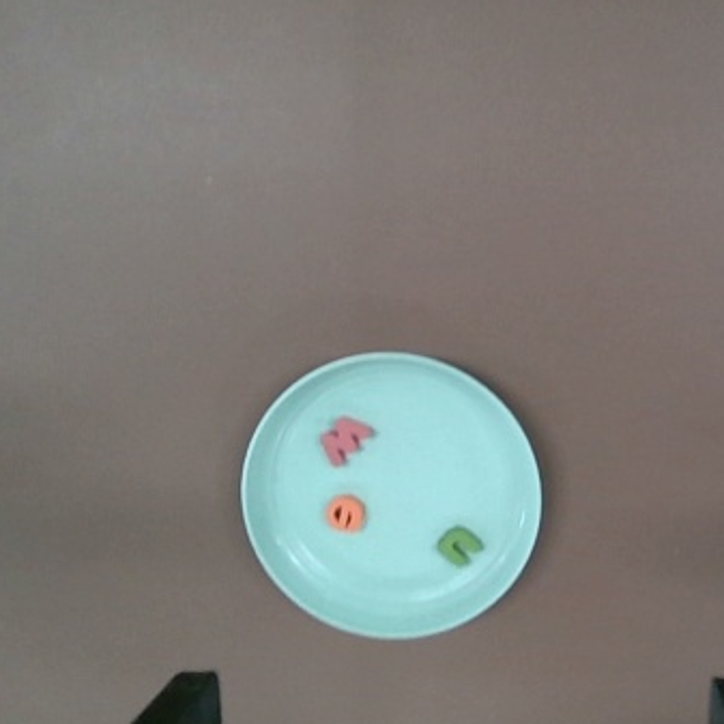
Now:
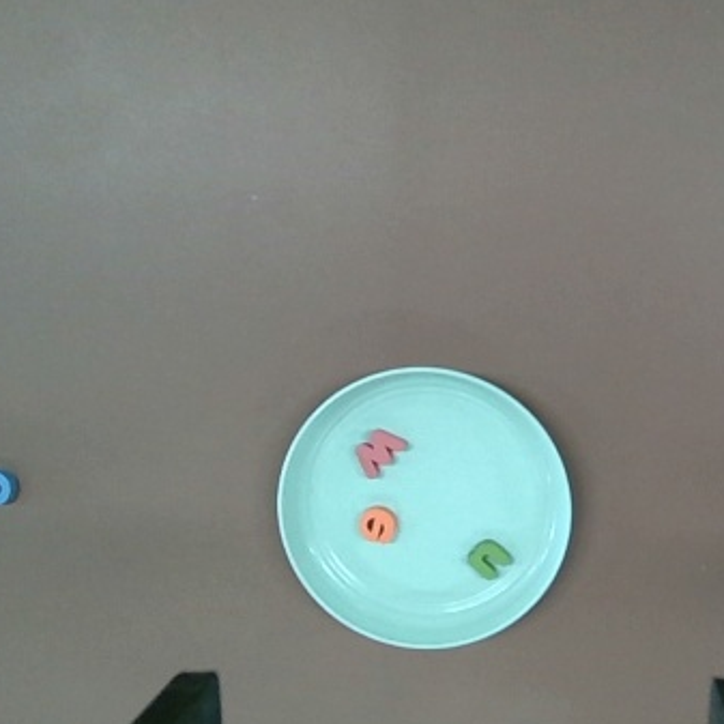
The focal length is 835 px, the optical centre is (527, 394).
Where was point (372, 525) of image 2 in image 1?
[340, 514]
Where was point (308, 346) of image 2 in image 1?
[269, 333]
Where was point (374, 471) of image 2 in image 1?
[340, 459]
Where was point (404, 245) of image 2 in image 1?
[366, 228]
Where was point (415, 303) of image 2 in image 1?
[378, 287]
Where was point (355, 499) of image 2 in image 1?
[321, 488]
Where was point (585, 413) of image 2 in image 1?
[554, 397]
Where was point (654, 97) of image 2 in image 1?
[619, 71]
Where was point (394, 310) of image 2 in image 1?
[356, 294]
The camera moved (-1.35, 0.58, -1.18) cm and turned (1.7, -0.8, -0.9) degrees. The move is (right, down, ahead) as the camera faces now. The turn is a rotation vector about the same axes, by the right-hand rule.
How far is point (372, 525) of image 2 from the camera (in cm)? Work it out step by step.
Same point in image 1: (340, 514)
Lens distortion: small
Corrected for the turn = (340, 514) rotated by (-1.7, 0.8, 0.9) degrees = (349, 536)
Parallax in x = 349 - 372 = -23 px
Pixels from centre = 349 - 527 = -178 px
Depth = (focal length * move right - pixels from centre * move ahead) / parallax = (835 * (-1.35) - (-178) * (-1.18)) / (-23) = (-1127.25 - 210.04) / (-23) = -1337.29 / (-23) = 58.1 cm
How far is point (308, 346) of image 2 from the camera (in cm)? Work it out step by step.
Same point in image 1: (269, 333)
Lens distortion: small
Corrected for the turn = (269, 333) rotated by (-1.7, 0.8, 0.9) degrees = (283, 354)
Parallax in x = 283 - 308 = -25 px
Pixels from centre = 283 - 527 = -244 px
Depth = (focal length * move right - pixels from centre * move ahead) / parallax = (835 * (-1.35) - (-244) * (-1.18)) / (-25) = (-1127.25 - 287.92) / (-25) = -1415.17 / (-25) = 56.6 cm
